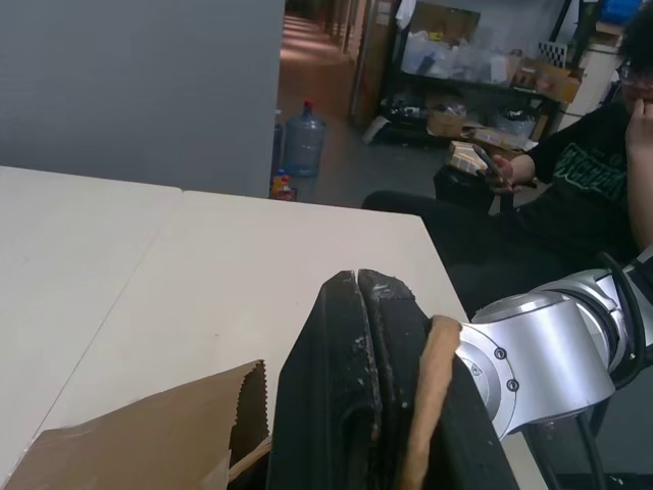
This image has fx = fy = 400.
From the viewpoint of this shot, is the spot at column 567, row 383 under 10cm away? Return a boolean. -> false
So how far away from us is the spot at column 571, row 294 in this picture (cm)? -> 23.8cm
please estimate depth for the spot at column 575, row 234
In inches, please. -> 37.1in
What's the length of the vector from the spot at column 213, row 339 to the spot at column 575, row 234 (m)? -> 0.893m
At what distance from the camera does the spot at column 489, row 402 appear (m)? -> 0.185m
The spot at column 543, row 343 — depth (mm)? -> 193mm
